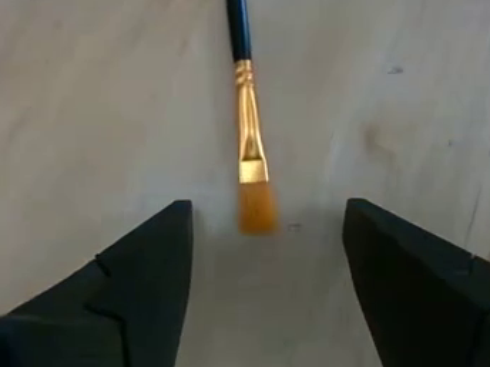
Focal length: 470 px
> depth of the brush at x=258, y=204
In cm, please. Round it.
11
